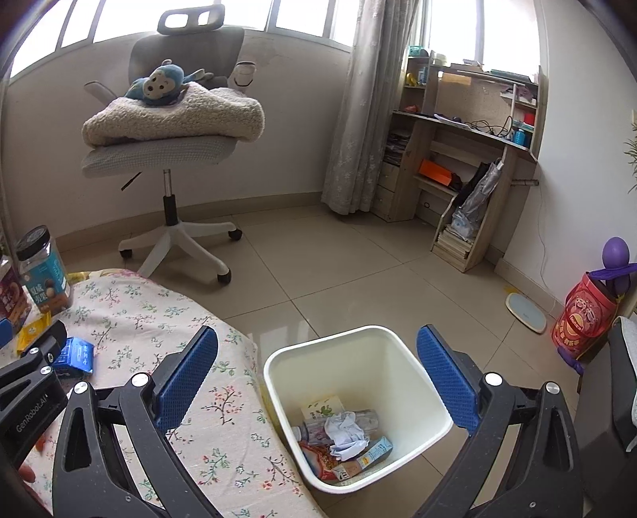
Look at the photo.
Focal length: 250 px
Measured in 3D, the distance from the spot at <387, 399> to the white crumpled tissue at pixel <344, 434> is 10.3 centimetres.
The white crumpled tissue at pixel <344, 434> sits 36.1 centimetres from the camera.
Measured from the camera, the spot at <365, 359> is 40.6 centimetres away.
